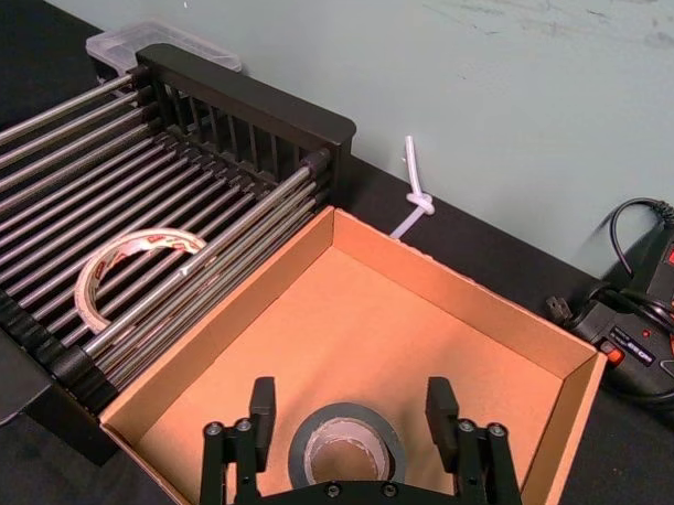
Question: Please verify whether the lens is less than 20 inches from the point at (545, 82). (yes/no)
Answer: Yes.

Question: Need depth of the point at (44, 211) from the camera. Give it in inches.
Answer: Looks like 13.9 inches.

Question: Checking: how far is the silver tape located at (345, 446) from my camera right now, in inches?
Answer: Depth: 9.6 inches.

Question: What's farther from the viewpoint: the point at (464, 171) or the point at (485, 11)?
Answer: I think the point at (464, 171).

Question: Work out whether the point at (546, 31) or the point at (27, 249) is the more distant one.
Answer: the point at (27, 249)

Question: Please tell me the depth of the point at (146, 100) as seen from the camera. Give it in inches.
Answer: It's 15.1 inches away.

